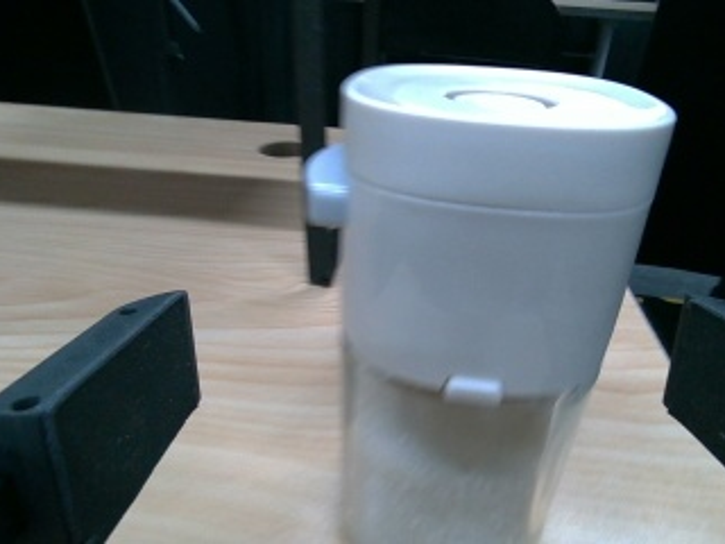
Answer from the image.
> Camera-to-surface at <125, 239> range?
Around 36.4 cm
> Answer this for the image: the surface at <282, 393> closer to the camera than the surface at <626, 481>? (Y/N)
N
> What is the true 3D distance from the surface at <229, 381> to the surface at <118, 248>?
Around 16.8 cm
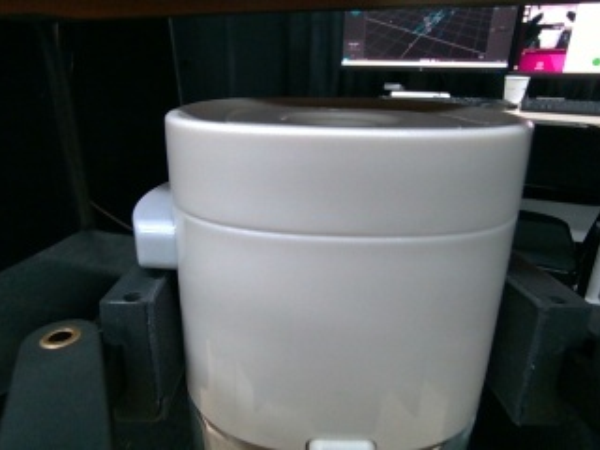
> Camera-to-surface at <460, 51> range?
Around 151.6 cm
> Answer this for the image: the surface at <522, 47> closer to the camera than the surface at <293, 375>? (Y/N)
N
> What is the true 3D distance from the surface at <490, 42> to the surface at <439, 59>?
Around 17.5 cm
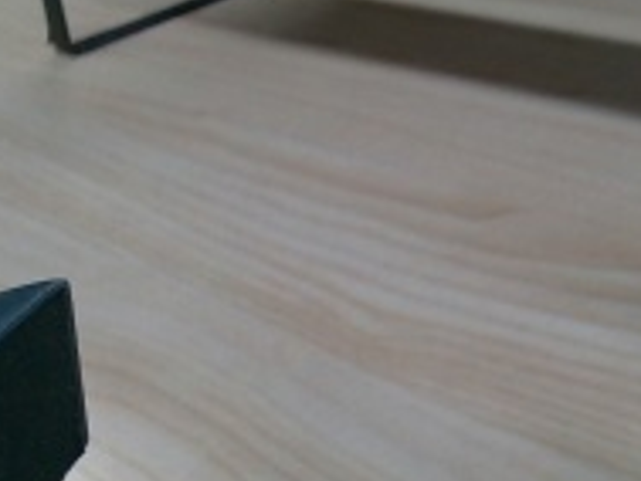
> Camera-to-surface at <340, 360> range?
Around 24.0 cm
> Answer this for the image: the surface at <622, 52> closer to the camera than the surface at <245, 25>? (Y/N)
Y
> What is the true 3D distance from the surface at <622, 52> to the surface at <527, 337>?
Around 28.6 cm
